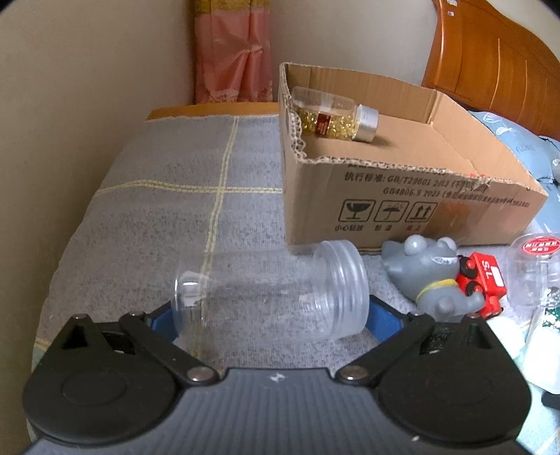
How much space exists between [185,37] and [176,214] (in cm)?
67.7

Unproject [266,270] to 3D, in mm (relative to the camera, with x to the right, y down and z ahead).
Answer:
(-7, 23, 171)

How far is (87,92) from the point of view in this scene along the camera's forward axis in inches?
9.08

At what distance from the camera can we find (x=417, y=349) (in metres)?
0.07

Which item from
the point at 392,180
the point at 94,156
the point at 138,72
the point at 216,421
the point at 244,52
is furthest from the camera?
the point at 244,52

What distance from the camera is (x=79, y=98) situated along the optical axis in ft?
0.72

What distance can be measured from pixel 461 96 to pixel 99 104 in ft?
4.03

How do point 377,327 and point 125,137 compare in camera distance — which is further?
point 125,137

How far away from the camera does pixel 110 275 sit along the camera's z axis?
15.5 cm

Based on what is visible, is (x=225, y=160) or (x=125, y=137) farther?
(x=125, y=137)

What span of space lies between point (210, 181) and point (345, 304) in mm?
164

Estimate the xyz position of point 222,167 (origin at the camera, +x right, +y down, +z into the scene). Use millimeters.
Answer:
(-52, -65, 239)

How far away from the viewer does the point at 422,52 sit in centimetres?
82.1

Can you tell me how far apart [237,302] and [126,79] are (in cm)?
41.2

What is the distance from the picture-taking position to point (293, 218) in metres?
0.15

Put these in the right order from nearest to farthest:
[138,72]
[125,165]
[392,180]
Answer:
1. [392,180]
2. [125,165]
3. [138,72]

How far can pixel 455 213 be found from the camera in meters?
0.15

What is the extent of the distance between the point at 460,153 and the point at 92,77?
505 millimetres

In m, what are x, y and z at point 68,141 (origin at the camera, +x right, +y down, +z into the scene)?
(-0.243, -0.109, 0.216)

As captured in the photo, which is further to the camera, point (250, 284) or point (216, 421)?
point (250, 284)

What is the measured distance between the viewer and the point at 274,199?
8.51 inches

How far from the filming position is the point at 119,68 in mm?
292

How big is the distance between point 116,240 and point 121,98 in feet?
0.97
